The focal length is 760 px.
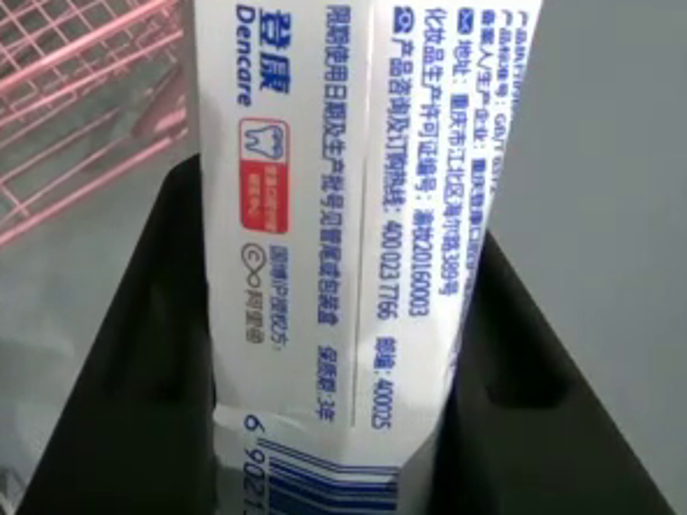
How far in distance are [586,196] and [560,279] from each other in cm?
16.7

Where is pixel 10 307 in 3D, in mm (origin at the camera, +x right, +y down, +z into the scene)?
(-506, 79, 1100)

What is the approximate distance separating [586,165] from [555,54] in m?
0.217

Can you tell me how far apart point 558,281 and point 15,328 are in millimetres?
951

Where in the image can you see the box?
(360, 135)

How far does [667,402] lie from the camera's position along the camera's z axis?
1.535m

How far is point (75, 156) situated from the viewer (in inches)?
45.75

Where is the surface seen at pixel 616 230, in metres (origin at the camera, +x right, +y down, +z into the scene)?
(0.506, -0.052, 1.503)

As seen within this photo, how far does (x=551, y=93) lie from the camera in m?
1.458

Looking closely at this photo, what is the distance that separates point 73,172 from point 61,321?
234mm

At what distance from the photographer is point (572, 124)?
4.833ft

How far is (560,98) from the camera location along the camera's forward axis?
1466mm

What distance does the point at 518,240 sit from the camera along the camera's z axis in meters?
1.415

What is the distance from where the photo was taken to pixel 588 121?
148.7 centimetres

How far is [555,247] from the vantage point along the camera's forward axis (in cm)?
145.1
